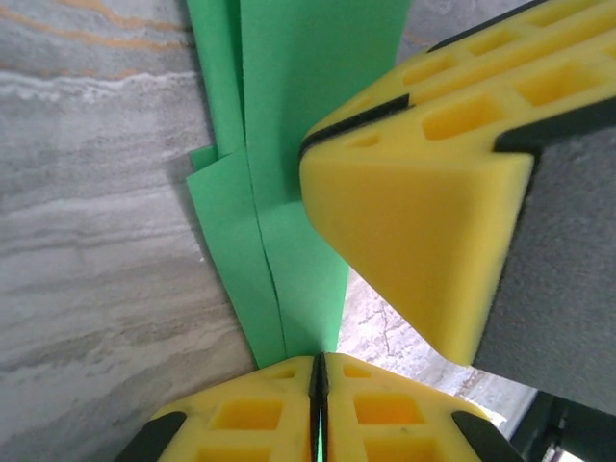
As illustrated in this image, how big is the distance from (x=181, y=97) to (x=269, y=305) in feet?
0.141

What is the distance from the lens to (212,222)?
65 mm

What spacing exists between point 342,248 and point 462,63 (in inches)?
1.54

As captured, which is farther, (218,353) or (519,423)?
(519,423)

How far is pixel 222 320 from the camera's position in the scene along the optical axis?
0.241 ft

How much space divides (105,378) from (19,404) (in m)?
0.011

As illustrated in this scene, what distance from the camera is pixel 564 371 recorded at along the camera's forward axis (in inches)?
2.09

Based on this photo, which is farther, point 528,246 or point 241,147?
point 241,147

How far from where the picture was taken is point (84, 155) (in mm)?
51

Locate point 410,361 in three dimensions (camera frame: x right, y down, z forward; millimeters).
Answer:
(34, 45, 132)

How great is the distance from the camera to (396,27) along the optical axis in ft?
0.279

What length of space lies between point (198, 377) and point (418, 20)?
9.7cm

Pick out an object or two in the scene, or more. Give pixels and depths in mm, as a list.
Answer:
- sheet (289, 115): 71 mm

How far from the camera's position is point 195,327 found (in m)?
0.070

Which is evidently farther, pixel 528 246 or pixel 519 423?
pixel 519 423

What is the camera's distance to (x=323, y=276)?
8.6 cm

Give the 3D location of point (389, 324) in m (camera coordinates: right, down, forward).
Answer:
(0.024, 0.029, 0.117)

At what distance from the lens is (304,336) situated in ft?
0.286
